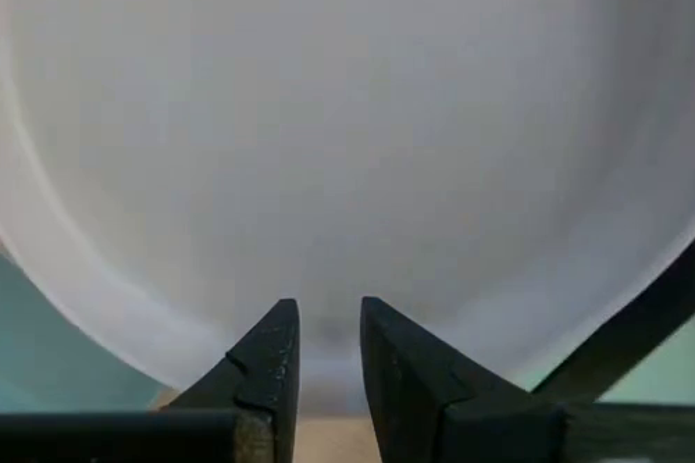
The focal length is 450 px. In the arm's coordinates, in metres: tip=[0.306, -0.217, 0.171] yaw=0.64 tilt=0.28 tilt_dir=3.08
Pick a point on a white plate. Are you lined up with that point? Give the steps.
White plate: pixel (438, 150)
Spot straight below the gripper: (339, 296)
Offset right in the image ≈ 0.023 m
Offset up in the image ≈ 0.040 m
Image right, in the arm's axes = (cos(yaw), sin(yaw)) = (cos(0.64), sin(0.64)) = (0.802, 0.597)
Image up, in the arm's axes = (-sin(yaw), cos(yaw)) = (-0.597, 0.802)
Move = offset right × image right + offset up × image up = 0.023 × (0.802, 0.597) + 0.040 × (-0.597, 0.802) = (-0.005, 0.046) m
Goal = tip + move = (0.306, -0.217) + (-0.005, 0.046) = (0.301, -0.171) m
Distance to move = √((-0.005)² + 0.046²) = 0.046 m
Lined up (within 0.02 m)? 0.046 ≥ 0.02, so no
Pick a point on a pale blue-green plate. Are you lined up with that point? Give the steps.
Pale blue-green plate: pixel (31, 364)
Spot straight below the gripper: (339, 296)
Offset right in the image ≈ -0.253 m
Offset up in the image ≈ -0.119 m
Image right, in the arm's axes = (cos(yaw), sin(yaw)) = (cos(0.64), sin(0.64)) = (0.802, 0.597)
Image up, in the arm's axes = (-sin(yaw), cos(yaw)) = (-0.597, 0.802)
Move = offset right × image right + offset up × image up = -0.253 × (0.802, 0.597) + (-0.119) × (-0.597, 0.802) = (-0.132, -0.246) m
Goal = tip + move = (0.306, -0.217) + (-0.132, -0.246) = (0.174, -0.463) m
Distance to move = √((-0.132)² + (-0.246)²) = 0.279 m
Lined up (within 0.02 m)? 0.279 ≥ 0.02, so no
